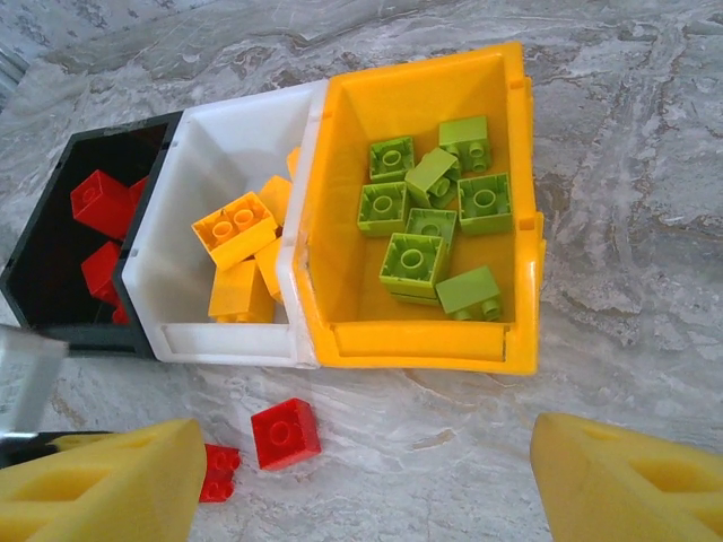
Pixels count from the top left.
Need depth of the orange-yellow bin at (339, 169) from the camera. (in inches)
Maybe 10.8 inches.
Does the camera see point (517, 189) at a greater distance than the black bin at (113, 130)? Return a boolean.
False
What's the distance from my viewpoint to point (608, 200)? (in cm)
The camera is 27.3 centimetres from point (608, 200).
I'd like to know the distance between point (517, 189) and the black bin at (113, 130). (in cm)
~32.0 centimetres
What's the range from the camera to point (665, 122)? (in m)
About 0.283 metres.
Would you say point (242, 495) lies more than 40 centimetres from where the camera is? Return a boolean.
False
